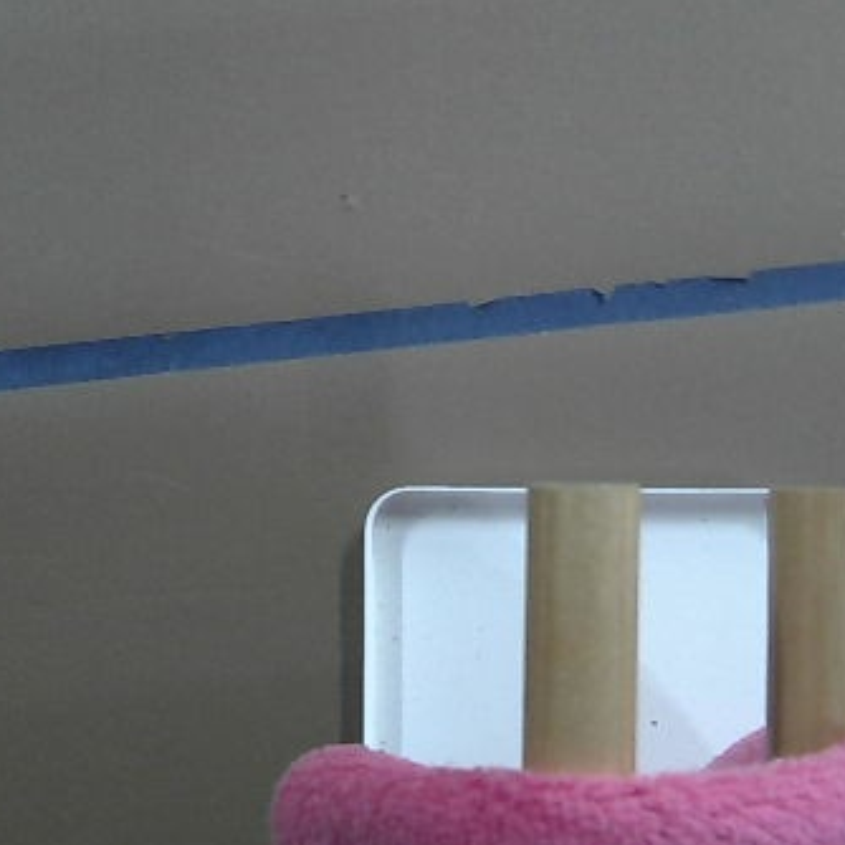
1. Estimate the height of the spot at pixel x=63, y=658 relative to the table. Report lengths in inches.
0.0 in.
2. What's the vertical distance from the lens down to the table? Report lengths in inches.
11.5 in.
